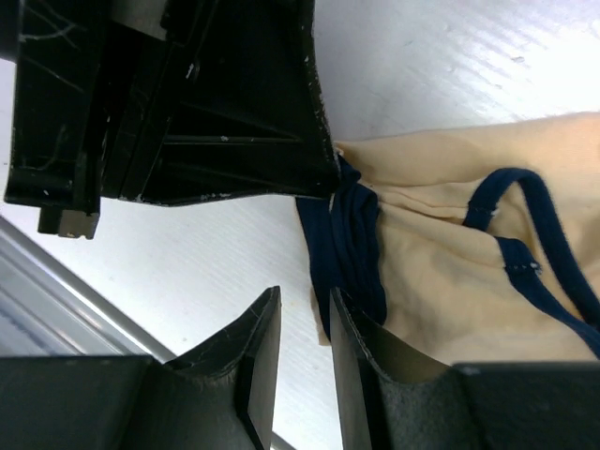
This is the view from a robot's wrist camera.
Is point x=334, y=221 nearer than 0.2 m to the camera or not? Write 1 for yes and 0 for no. 1
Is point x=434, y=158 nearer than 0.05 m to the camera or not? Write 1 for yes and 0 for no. 0
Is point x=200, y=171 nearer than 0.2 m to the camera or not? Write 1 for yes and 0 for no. 1
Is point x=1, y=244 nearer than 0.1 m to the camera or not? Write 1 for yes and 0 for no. 0
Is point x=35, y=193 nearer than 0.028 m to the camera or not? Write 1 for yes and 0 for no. 0
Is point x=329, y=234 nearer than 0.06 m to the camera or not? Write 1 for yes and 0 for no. 0
